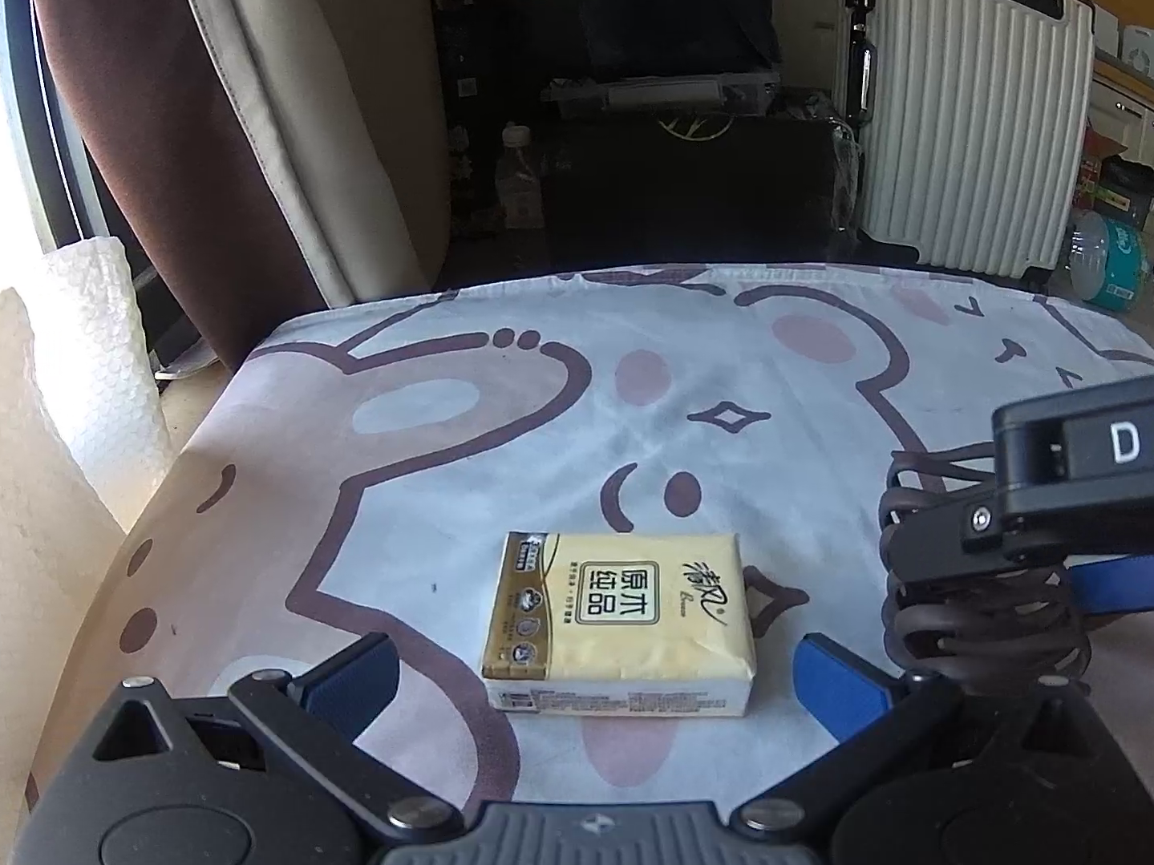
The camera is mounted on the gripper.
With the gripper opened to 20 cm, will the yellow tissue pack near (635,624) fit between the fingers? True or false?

true

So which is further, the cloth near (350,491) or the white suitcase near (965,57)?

the white suitcase

